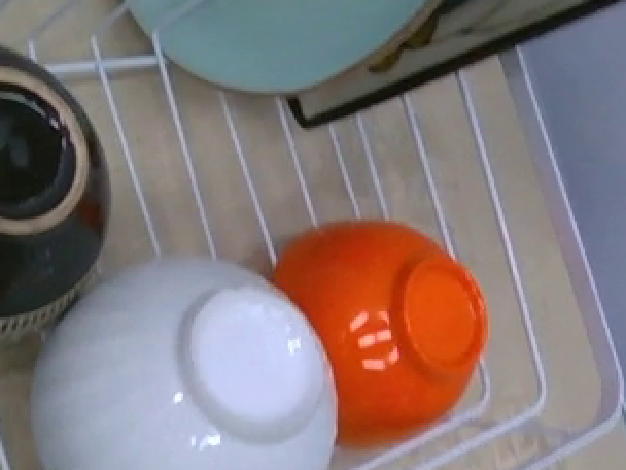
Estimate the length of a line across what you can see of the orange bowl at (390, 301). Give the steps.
True size ~ 9.5 cm
Opposite edges: (350, 223), (434, 422)
Size in pixels = sqrt((434 - 350)**2 + (422 - 223)**2) = 216 px
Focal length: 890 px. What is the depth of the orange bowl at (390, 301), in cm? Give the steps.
Distance from the camera = focal length * true size / size in pixels = 890 * 9.5 / 216 = 39.1 cm
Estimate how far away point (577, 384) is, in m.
0.572
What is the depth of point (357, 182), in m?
0.483
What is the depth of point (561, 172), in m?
0.642
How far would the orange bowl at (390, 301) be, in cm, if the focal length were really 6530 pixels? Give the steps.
Distance from the camera = focal length * true size / size in pixels = 6530 * 9.5 / 216 = 287.2 cm
